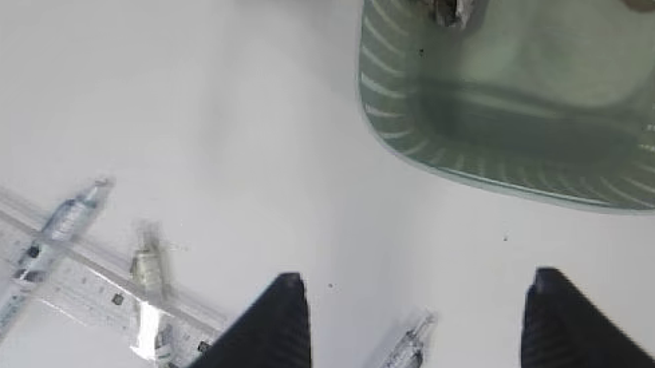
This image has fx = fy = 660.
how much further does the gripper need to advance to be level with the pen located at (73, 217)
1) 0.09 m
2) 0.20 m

2) 0.20 m

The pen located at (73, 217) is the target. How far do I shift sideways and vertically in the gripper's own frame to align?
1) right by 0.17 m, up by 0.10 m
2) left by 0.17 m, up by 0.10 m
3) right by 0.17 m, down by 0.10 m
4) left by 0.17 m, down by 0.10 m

4) left by 0.17 m, down by 0.10 m

